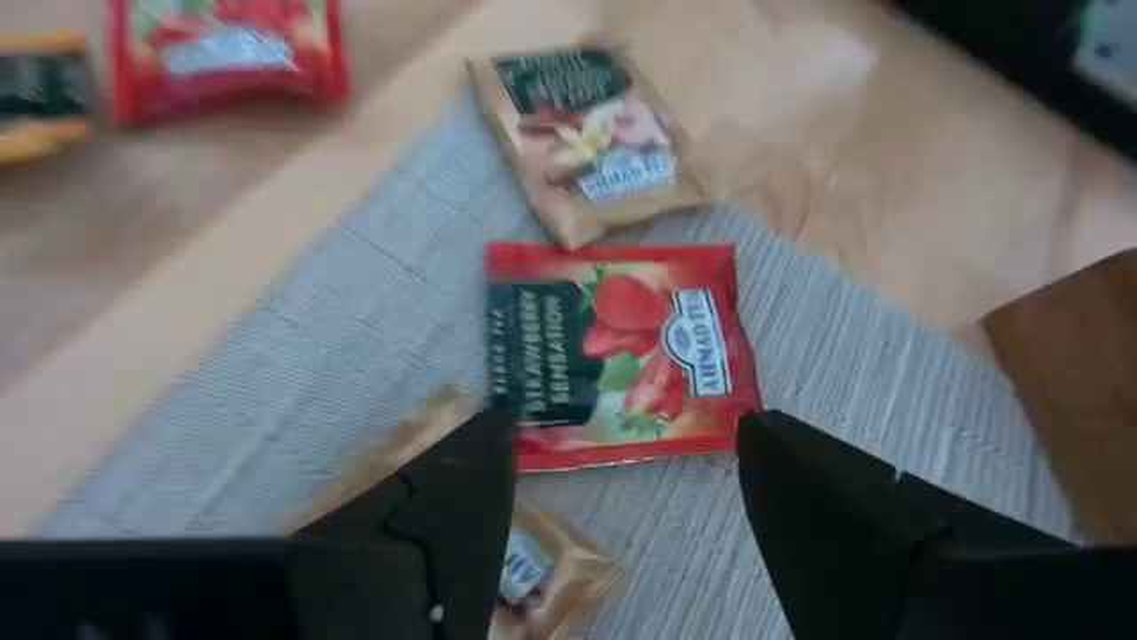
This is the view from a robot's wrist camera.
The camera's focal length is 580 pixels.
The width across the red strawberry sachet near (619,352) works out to 7 centimeters.
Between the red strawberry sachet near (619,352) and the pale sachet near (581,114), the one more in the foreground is the red strawberry sachet.
